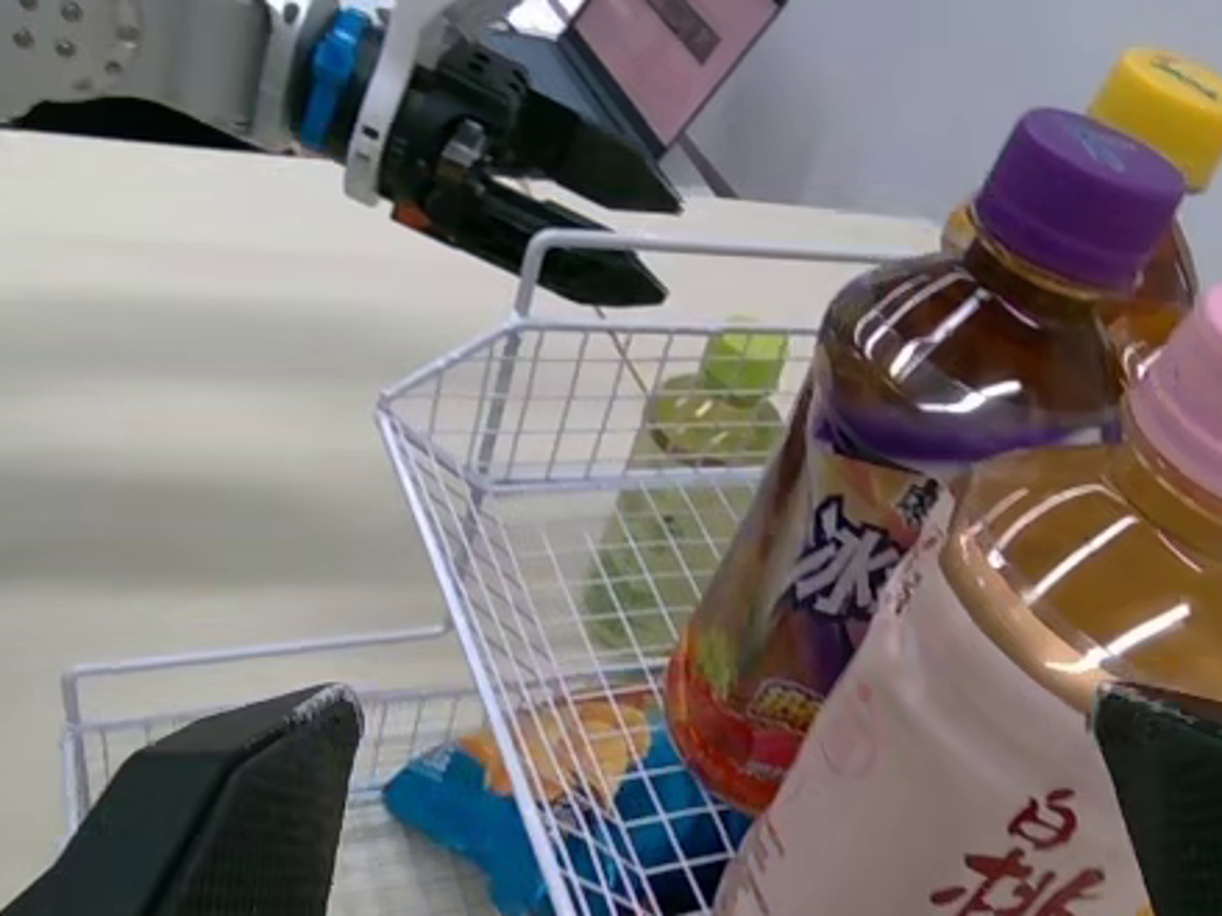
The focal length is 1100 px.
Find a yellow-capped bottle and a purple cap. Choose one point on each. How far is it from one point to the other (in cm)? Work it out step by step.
Yellow-capped bottle: at (1162, 98), depth ≈ 21.6 cm
Purple cap: at (1075, 196), depth ≈ 16.9 cm
Difference in the image plane ≈ 5.2 cm
Depth difference = 21.6 − 16.9 = 4.7 cm
Distance = √(difference in the image plane² + depth difference²) = √(5.2² + 4.7²) = 7.0 cm
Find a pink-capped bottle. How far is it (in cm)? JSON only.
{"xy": [933, 875], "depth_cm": 16.2}
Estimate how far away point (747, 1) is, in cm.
114.3
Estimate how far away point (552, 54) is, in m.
1.280
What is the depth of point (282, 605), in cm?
42.7
